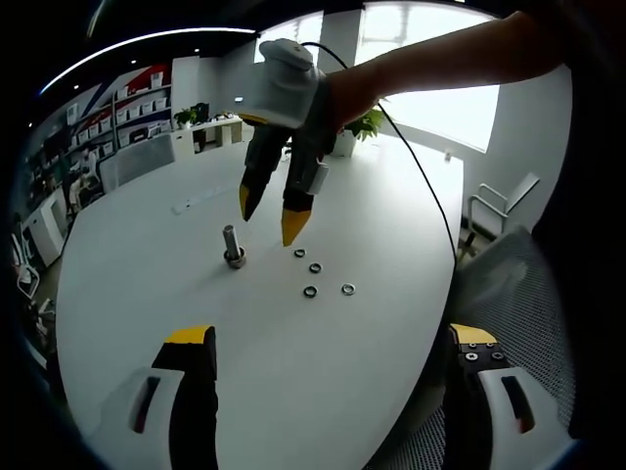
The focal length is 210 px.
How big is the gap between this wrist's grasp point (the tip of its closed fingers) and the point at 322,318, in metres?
0.141

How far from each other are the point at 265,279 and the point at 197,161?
2.661ft

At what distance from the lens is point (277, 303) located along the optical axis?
0.861 feet

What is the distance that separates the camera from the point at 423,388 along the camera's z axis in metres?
0.174

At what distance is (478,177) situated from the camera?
195.0 cm

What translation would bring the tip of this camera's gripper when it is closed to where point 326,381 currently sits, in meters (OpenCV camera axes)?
(-0.002, 0.093, 0.069)

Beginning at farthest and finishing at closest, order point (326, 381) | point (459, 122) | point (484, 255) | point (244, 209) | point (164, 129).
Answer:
point (164, 129)
point (459, 122)
point (484, 255)
point (244, 209)
point (326, 381)

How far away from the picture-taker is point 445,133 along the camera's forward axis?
200.7 cm

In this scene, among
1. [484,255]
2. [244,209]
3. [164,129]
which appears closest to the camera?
[244,209]

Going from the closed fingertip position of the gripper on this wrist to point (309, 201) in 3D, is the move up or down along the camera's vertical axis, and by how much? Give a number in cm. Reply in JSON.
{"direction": "up", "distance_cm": 9.8}

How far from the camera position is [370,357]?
209 mm

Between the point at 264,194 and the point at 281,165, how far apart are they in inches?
9.76

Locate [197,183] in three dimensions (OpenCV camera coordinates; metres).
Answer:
(-0.411, -0.181, 0.563)

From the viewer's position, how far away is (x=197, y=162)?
75.8 cm

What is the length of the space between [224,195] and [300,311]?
0.400 m

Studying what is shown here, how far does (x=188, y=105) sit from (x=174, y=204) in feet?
15.108

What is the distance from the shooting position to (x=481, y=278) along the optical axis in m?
0.261

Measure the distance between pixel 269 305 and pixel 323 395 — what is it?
0.135 metres

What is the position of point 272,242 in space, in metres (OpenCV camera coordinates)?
(-0.092, 0.005, 0.362)

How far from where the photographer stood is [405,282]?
0.310 metres

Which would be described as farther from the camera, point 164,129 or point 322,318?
point 164,129

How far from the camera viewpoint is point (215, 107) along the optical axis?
140.61 inches

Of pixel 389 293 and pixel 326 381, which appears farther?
pixel 389 293

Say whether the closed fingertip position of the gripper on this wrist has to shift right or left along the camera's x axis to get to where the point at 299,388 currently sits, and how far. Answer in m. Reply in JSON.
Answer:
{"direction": "left", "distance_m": 0.029}

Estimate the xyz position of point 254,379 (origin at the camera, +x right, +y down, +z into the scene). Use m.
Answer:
(-0.074, 0.149, 0.176)

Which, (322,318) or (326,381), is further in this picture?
(322,318)

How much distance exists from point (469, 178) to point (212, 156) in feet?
8.681
